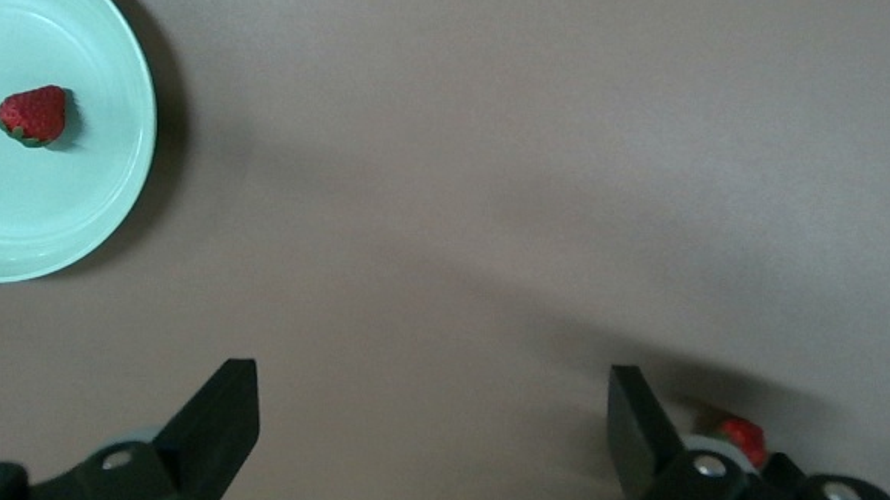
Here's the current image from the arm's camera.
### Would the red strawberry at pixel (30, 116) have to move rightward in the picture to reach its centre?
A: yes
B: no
A: yes

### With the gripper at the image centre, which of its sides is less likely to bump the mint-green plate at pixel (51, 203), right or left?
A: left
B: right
B: right

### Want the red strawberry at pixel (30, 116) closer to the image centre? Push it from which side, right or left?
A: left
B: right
A: left

